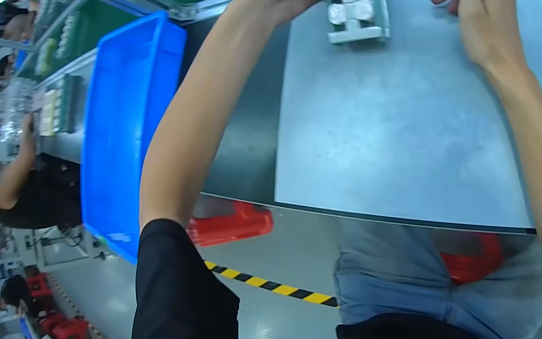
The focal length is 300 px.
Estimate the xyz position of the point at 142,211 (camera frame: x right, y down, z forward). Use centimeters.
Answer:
(-14.4, 4.6, 30.6)

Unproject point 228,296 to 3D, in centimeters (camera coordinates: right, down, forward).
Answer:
(-5.8, 15.0, 33.8)

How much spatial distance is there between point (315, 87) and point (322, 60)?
34 millimetres

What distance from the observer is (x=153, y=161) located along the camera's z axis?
29.2 cm

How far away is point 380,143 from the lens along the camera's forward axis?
0.30 meters

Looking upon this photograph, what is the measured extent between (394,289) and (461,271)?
0.21 metres

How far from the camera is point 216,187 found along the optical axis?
1.490ft

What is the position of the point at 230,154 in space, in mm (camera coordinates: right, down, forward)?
(-60, -21, 443)

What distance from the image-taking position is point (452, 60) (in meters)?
0.26

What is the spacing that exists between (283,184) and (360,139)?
0.11m

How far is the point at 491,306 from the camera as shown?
0.37 metres

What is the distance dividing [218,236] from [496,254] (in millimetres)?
974

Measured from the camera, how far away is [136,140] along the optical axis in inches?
18.46

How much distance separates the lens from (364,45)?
309mm

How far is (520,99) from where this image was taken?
0.19 meters

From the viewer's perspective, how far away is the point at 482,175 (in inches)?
9.68
